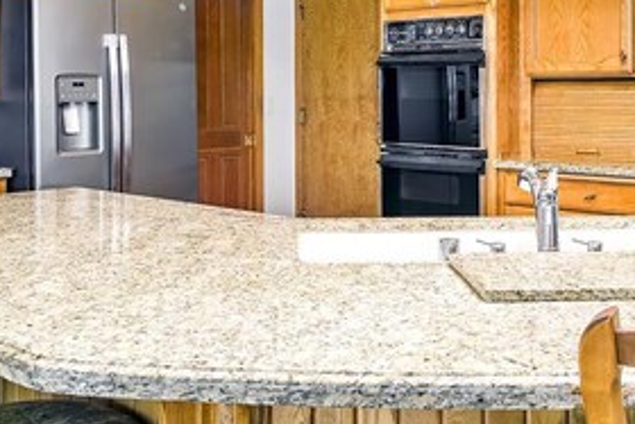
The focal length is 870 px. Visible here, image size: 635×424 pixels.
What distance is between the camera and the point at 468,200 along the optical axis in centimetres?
449

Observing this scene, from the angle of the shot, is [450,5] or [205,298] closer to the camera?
[205,298]

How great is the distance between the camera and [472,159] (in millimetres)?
4437

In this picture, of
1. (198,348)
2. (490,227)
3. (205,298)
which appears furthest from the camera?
(490,227)

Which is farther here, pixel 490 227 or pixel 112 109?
pixel 112 109

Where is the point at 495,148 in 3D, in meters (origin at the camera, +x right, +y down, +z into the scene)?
(0.90, -0.33, 4.40)

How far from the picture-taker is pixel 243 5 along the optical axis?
5.68 m

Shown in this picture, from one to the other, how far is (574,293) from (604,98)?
334 cm

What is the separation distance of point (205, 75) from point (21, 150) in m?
1.75

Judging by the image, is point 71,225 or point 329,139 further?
point 329,139

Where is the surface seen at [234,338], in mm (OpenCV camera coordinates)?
(-110, 166, 1167)

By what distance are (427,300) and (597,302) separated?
254 mm

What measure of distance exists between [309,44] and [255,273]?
448 centimetres

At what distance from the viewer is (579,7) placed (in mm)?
4240

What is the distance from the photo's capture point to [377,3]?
5.48 m

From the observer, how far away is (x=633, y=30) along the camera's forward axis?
4.10 metres

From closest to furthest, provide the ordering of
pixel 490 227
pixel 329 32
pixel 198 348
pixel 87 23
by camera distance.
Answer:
pixel 198 348, pixel 490 227, pixel 87 23, pixel 329 32

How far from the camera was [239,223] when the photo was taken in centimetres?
220

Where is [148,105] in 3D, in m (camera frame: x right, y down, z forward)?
(-0.85, -0.54, 4.32)

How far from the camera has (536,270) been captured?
1490 mm

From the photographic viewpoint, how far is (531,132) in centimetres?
460

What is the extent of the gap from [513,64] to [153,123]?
1868mm

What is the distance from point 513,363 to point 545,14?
3614 millimetres
